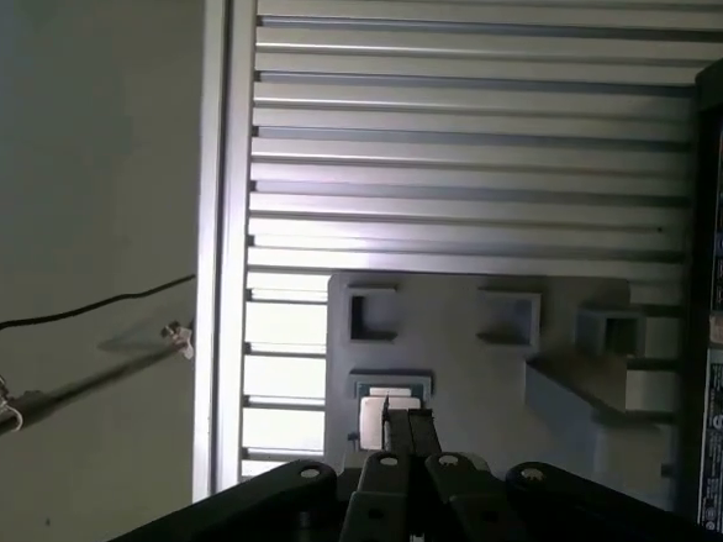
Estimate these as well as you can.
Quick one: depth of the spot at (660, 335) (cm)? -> Around 34.9 centimetres.
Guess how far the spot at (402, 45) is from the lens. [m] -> Around 0.353 metres.
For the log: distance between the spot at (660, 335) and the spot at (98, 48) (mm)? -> Around 1356 millimetres.
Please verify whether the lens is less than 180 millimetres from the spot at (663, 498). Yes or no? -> No.
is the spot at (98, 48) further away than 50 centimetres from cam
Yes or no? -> Yes.
